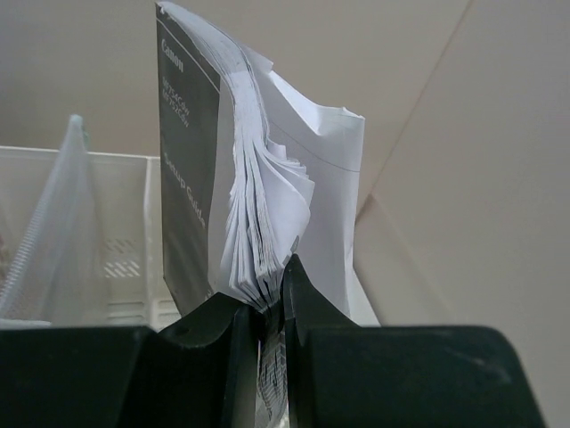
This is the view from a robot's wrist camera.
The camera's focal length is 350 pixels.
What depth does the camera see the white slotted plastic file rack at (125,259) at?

roughly 48.1 centimetres

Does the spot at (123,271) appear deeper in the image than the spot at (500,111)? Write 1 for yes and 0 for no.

1

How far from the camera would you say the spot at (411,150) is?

roughly 57.1 centimetres

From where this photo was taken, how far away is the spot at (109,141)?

roughly 47.4 centimetres

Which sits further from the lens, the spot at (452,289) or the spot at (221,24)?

the spot at (452,289)

